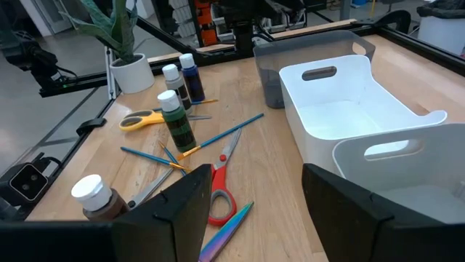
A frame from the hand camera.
1. If you scanned the image starting at its right edge, which would you reach last, the white cap @ (91,191) or the black-and-red scissors @ (220,191)?
the white cap
2. To reach the white cap @ (91,191) starting at the black-and-red scissors @ (220,191), which would be the wrong way to move in the image, left or right?
right
